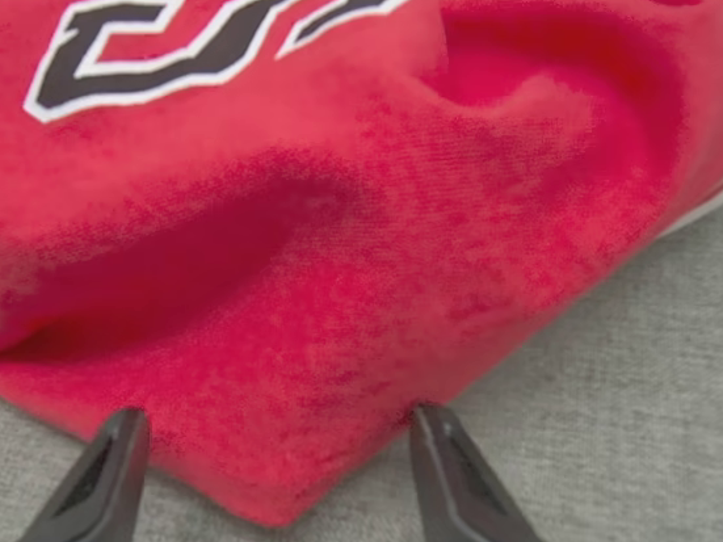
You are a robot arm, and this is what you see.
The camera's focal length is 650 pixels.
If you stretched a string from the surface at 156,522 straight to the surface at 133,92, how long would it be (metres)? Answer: About 0.07 m.
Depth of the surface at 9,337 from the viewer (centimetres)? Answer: About 12 cm.
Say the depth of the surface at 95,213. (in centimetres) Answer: About 10 cm.
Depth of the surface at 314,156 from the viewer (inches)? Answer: About 3 in.
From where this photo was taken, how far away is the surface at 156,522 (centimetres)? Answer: About 11 cm.
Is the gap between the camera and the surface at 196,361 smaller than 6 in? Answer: Yes.
